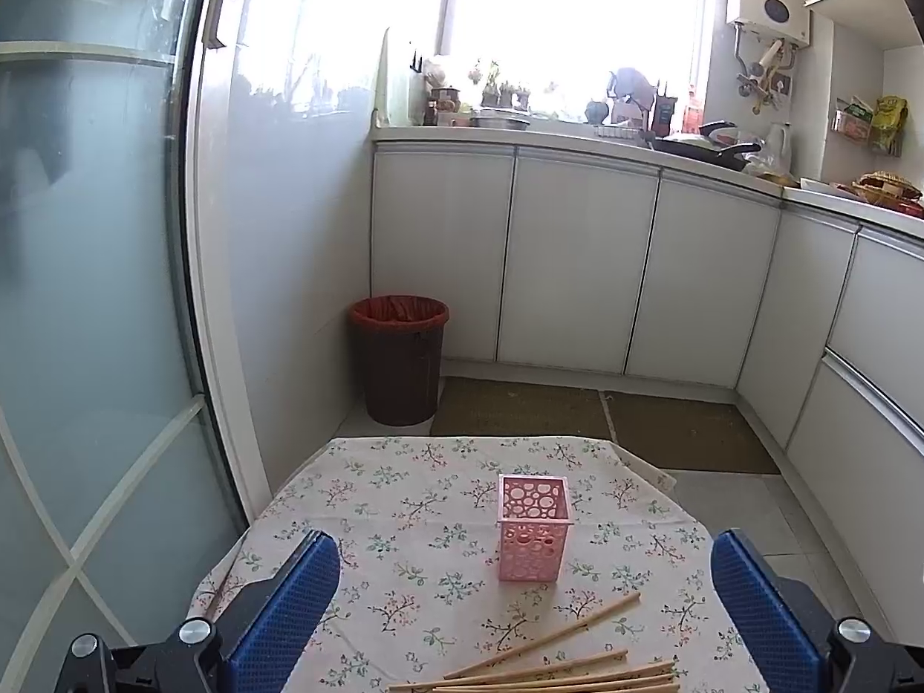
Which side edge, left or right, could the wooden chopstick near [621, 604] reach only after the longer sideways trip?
Left.
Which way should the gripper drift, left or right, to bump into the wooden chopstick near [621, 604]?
Right.
